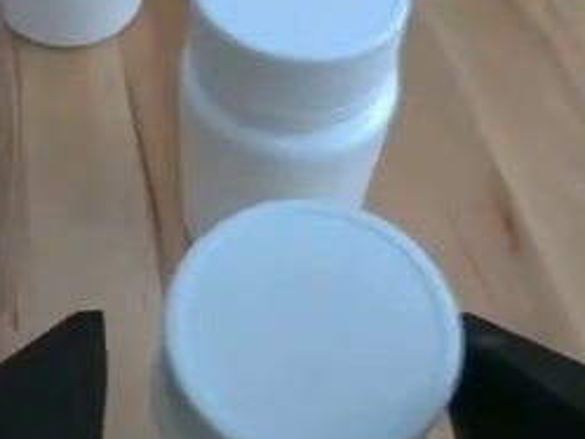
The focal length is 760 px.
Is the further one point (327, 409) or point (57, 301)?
point (57, 301)

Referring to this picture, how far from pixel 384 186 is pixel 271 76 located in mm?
77

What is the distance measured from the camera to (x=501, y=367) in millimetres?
90

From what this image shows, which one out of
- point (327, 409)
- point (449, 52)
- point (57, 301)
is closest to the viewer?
point (327, 409)

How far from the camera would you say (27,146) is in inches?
7.28

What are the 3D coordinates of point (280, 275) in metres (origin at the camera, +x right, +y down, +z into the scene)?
(-0.002, 0.007, 0.089)

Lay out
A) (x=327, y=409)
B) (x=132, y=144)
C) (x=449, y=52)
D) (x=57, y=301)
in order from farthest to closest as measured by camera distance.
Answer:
(x=449, y=52), (x=132, y=144), (x=57, y=301), (x=327, y=409)

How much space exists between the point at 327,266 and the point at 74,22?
0.14 metres

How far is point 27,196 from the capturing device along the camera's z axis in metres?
0.18

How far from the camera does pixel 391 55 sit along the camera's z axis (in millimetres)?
124

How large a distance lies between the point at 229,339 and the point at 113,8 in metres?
0.14

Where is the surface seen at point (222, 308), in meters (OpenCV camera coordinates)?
(-0.008, 0.010, 0.086)

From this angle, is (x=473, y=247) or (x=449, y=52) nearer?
(x=473, y=247)

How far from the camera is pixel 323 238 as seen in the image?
93 millimetres

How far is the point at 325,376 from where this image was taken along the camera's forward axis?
0.08m

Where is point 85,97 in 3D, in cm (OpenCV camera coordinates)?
(-5.4, -3.2, 19.5)

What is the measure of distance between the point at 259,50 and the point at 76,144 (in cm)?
8.7

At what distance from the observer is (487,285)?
17.7 cm

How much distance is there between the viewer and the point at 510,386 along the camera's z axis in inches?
3.46

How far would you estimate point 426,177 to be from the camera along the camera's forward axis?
7.58 inches

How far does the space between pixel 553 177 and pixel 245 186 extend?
9.1cm
